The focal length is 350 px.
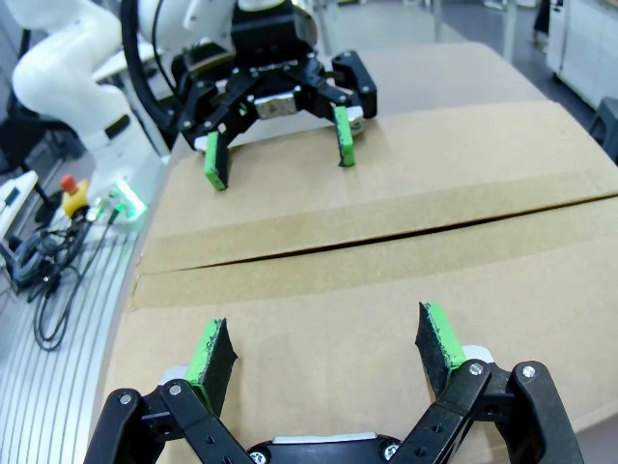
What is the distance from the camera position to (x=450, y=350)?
0.330ft

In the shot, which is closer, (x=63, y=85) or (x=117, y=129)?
(x=63, y=85)

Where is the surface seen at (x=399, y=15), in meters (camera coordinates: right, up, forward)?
(0.898, 2.247, 2.955)

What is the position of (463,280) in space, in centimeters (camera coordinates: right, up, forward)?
(7.3, -1.9, 15.5)

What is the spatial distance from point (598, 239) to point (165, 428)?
0.219 metres

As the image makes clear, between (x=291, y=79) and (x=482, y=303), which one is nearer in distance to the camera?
(x=482, y=303)

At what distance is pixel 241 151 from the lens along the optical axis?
27.3cm

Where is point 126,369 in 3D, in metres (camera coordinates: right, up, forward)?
(-0.095, -0.067, 0.158)

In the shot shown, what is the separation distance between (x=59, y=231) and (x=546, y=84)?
2777 millimetres

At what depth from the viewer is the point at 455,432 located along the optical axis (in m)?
0.068

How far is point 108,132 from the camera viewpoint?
0.508 m

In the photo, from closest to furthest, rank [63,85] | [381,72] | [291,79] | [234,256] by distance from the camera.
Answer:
[234,256] < [291,79] < [63,85] < [381,72]

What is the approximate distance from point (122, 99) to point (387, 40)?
262.2cm

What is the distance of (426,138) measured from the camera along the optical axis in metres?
0.238

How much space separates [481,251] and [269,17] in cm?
21.9

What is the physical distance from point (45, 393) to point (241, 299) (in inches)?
20.00

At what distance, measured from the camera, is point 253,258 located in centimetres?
19.3

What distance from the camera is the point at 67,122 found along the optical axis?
0.456m

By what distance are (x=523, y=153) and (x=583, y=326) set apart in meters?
0.128

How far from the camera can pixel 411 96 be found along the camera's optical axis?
48.6cm

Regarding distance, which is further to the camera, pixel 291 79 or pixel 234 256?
pixel 291 79

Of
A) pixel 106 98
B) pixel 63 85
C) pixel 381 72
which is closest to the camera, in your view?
pixel 63 85

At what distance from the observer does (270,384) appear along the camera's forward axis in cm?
14.1
